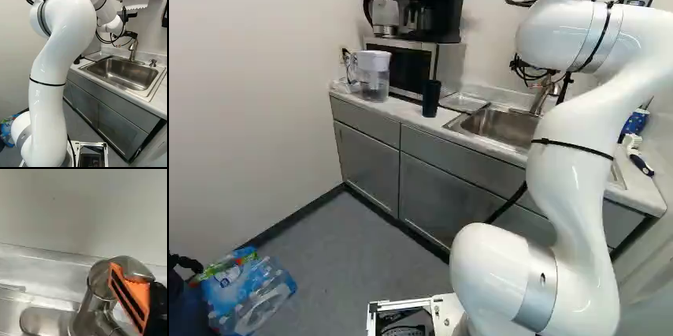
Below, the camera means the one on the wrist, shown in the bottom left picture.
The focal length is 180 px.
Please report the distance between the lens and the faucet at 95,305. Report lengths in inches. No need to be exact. It's roughly 11 in from the lens.
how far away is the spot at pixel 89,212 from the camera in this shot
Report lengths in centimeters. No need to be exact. Its depth is about 30 cm.
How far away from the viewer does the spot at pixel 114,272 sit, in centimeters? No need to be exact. That's 18 cm.
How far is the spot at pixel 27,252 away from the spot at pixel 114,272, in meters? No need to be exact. Somewhere around 0.23 m.
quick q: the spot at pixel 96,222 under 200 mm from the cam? No
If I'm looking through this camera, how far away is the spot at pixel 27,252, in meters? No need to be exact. Around 0.36 m.
